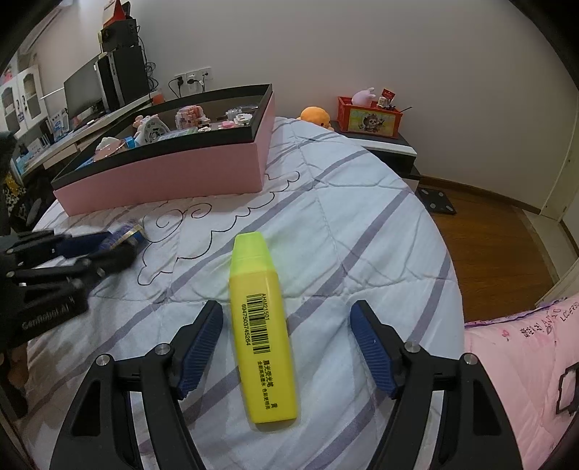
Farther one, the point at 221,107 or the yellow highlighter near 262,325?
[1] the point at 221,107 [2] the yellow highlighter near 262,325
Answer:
[1] the point at 221,107
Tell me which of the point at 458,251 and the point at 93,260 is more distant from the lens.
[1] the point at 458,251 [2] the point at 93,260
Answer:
[1] the point at 458,251
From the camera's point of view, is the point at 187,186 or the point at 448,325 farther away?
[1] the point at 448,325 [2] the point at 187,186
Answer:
[2] the point at 187,186
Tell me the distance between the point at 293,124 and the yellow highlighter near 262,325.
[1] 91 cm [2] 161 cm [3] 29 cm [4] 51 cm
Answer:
[3] 29 cm
